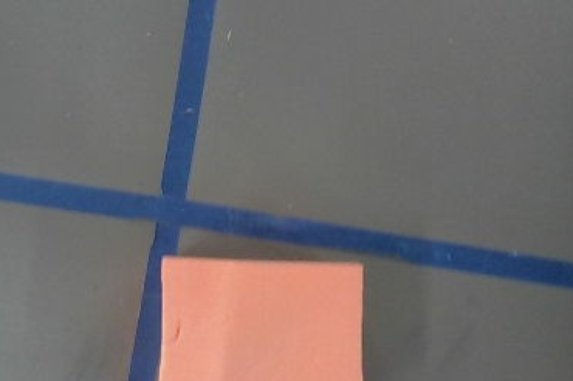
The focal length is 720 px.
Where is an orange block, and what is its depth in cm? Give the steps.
Pixel: (262, 374)
Opposite edges: (161, 365), (361, 370)
Span in the image = √((361 − 161)² + (370 − 365)²) = 200 px
Actual span ≈ 5.7 cm
Distance from the camera = focal length × actual span / span in the image = 720 × 5.7 / 200 = 20.5 cm
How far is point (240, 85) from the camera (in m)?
0.261
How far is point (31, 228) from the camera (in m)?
0.259
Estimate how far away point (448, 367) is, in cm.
26.3
